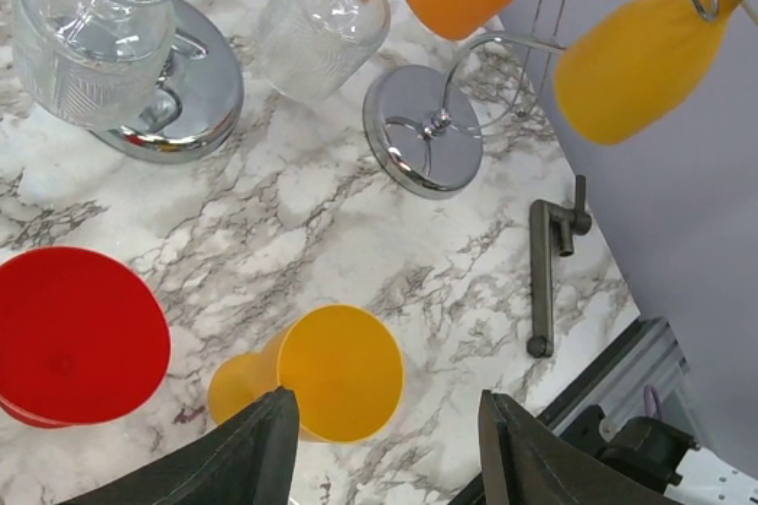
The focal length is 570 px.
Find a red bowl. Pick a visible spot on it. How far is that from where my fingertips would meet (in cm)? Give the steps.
Where the fingertips would meet: at (387, 406), depth ~ 14.9 cm
Red bowl: at (65, 327), depth ~ 29.9 cm
Forward = object depth - fingertip depth = 29.9 - 14.9 = 15.0 cm
Right of the fingertips ~ -17.8 cm
Down from the fingertips ~ -2.2 cm
Straight-line distance = sqrt(forward**2 + right**2 + down**2) = sqrt(15.0**2 + (-17.8)**2 + (-2.2)**2) = 23.4 cm
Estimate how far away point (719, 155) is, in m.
0.660
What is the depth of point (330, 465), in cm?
50.0
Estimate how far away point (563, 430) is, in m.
0.667
